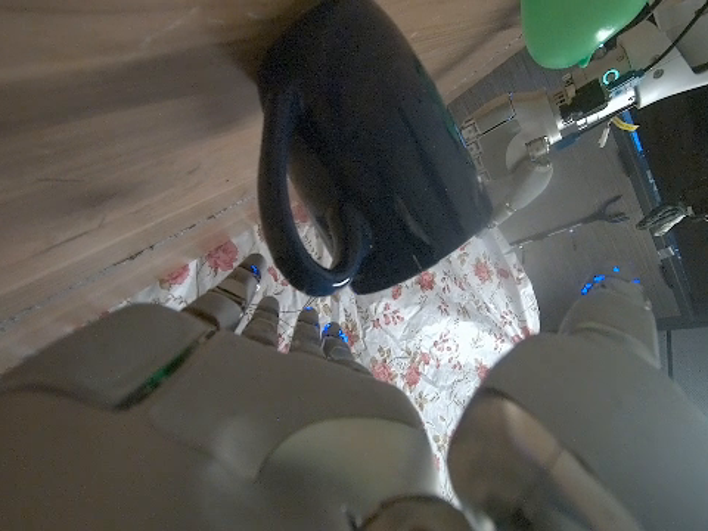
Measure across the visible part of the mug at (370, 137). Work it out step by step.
True size: about 7.7 cm
Edges: (259, 188), (443, 105)
Apparent size = sqrt((443 - 259)^2 + (188 - 105)^2) = 202 px
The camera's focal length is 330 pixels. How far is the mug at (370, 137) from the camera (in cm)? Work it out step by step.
Depth = focal length * true size / apparent size = 330 * 7.7 / 202 = 12.6 cm
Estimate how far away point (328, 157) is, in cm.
13.5
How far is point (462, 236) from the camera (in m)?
0.132
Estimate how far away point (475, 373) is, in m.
0.971
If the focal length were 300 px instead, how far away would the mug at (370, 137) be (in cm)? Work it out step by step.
Depth = focal length * true size / apparent size = 300 * 7.7 / 202 = 11.4 cm
